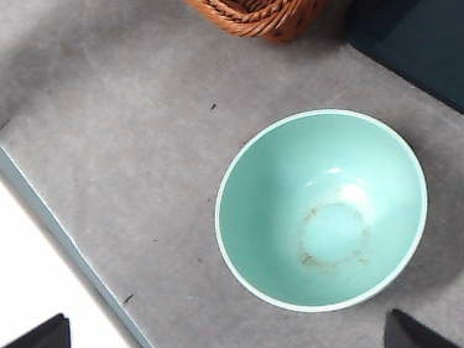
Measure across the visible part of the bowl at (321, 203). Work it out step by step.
Real size ≈ 11.9 cm
Edges: (215, 211), (426, 211)
Apparent size = 426 − 215 = 211 px
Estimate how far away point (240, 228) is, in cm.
34.4
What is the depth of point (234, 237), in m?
0.337
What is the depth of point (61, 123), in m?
0.485
